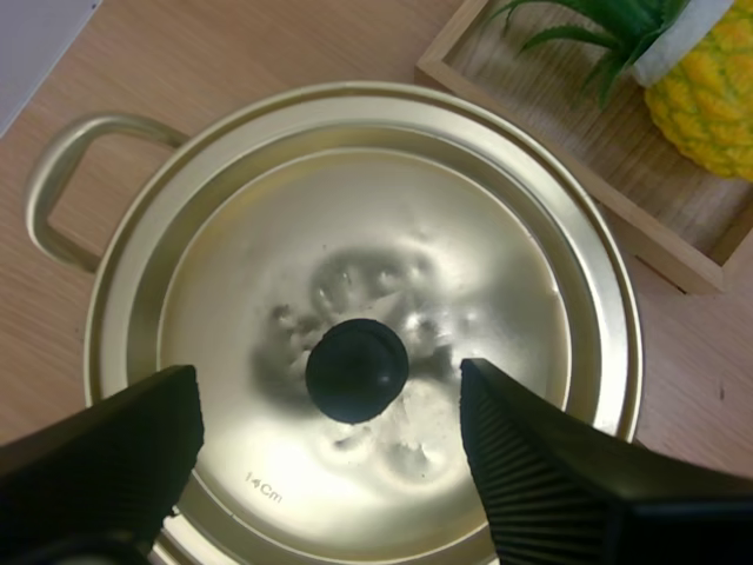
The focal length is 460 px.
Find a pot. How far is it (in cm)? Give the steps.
Position in the image: (393, 205)
Edge pixels: (85, 367), (632, 294)
Span in pixels = sqrt((632 - 85)**2 + (367 - 294)**2) = 552 px
Physical span ~ 16.9 cm
Distance from the camera = focal length * physical span / span in pixels = 460 * 16.9 / 552 = 14.1 cm
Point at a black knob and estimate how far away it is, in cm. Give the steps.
Position in the image: (357, 367)
Edge pixels: (323, 338), (388, 402)
Span in pixels = sqrt((388 - 323)**2 + (402 - 338)**2) = 91 px
Physical span ~ 2.4 cm
Distance from the camera = focal length * physical span / span in pixels = 460 * 2.4 / 91 = 12.1 cm
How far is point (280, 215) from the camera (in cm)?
14.5
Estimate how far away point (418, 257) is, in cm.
14.1
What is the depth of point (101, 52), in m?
0.22
